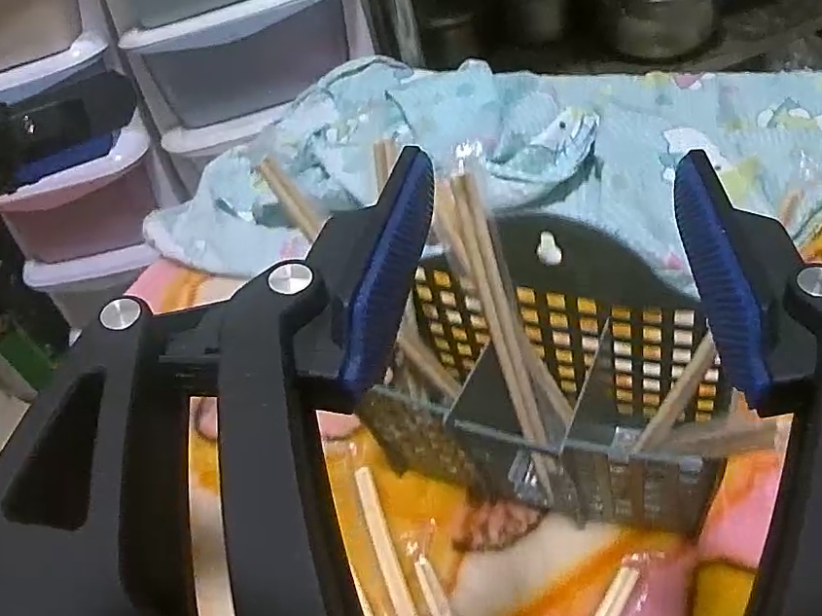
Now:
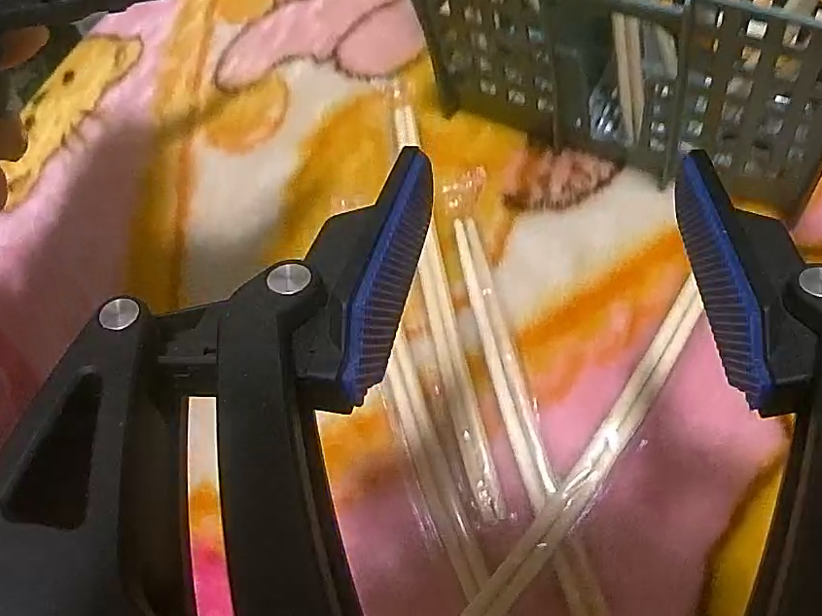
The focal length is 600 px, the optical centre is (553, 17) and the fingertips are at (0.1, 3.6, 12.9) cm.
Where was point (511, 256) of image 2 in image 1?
[462, 587]
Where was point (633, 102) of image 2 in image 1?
[548, 472]
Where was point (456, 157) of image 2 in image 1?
[410, 511]
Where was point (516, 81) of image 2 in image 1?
[449, 462]
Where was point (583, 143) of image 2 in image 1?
[512, 499]
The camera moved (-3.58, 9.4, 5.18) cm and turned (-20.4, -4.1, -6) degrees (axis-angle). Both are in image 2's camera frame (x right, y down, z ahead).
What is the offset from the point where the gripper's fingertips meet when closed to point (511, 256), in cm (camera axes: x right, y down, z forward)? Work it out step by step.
Same point in image 1: (462, 587)
Lens distortion: too large to triangulate
Depth by eye ≈ 22.4 cm
Right of the camera ≈ -1.7 cm
Down from the camera ≈ 9.5 cm
From the fingertips = (right, down, depth) - fingertips = (-1.7, 9.5, 22.4) - (0.1, 3.6, 12.9) = (-1.8, 5.9, 9.5) cm
Between the fingers? no
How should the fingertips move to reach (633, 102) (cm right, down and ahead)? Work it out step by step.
Same point in image 1: (548, 472)
Lens distortion: too large to triangulate
Depth by eye ≈ 23.1 cm
Right of the camera = (x - centre x) · depth / focal length = (633 - 553) · 23.1 / 600 = 3.1 cm
Down from the camera = (y - centre y) · depth / focal length = (102 - 17) · 23.1 / 600 = 3.3 cm
From the fingertips = (right, down, depth) - fingertips = (3.1, 3.3, 23.1) - (0.1, 3.6, 12.9) = (3.0, -0.3, 10.2) cm
Between the fingers? no
